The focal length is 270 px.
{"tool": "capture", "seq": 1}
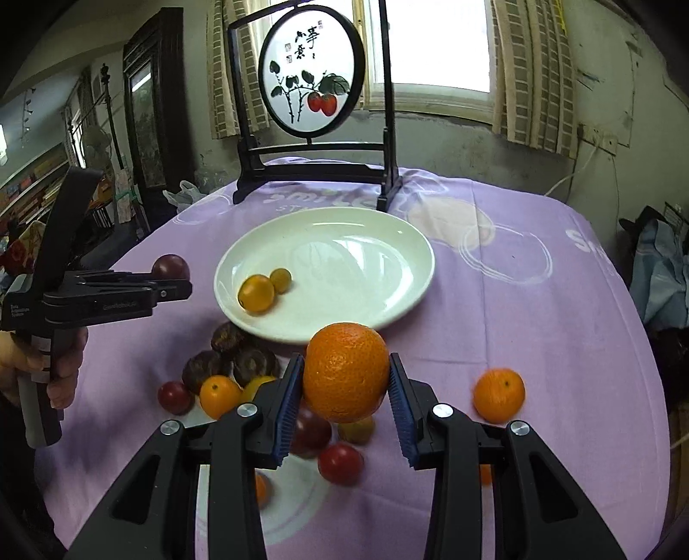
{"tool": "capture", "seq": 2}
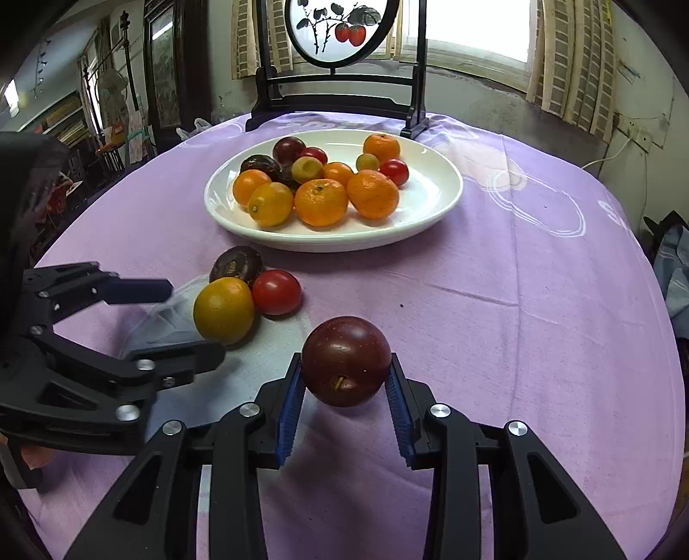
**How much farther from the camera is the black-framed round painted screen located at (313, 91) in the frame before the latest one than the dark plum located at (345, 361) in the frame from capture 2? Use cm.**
29.5 cm

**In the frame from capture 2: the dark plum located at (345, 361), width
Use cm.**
Roughly 3.5 cm

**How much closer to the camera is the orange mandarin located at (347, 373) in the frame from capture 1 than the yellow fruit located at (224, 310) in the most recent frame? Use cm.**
4.0 cm

